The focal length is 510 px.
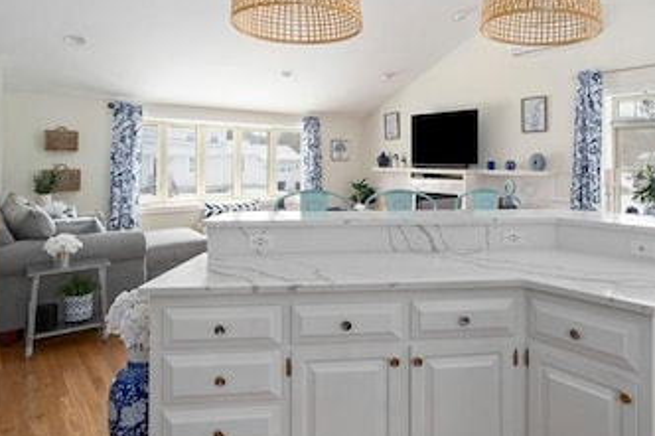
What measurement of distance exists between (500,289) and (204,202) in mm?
6824

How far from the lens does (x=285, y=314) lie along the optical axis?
194cm

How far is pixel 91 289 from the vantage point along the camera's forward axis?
4.57m

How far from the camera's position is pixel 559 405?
178 centimetres

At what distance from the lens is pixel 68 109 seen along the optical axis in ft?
23.0

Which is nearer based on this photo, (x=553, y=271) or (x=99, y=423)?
(x=553, y=271)

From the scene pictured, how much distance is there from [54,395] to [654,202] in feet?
14.4

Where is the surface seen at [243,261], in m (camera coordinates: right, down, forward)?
(-0.32, 0.17, 2.29)

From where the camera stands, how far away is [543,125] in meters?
5.99

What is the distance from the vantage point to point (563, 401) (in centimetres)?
177

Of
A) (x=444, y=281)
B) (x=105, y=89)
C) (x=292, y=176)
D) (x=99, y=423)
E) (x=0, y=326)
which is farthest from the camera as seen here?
(x=292, y=176)

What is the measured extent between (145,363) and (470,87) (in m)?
5.80

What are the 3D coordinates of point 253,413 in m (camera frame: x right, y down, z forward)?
(-0.23, 0.67, 2.00)

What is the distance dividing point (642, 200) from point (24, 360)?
4.82 meters

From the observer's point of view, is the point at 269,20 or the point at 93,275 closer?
the point at 269,20

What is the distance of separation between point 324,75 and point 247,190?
8.30 ft

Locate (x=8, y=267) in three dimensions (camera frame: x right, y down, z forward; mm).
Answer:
(-2307, 321, 4477)

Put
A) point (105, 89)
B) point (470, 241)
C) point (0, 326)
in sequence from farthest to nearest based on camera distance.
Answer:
point (105, 89) → point (0, 326) → point (470, 241)

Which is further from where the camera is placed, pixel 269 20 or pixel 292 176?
pixel 292 176

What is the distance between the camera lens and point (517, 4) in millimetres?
1751

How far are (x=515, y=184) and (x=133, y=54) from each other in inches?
188

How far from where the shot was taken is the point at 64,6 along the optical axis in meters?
4.70

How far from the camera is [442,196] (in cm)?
737
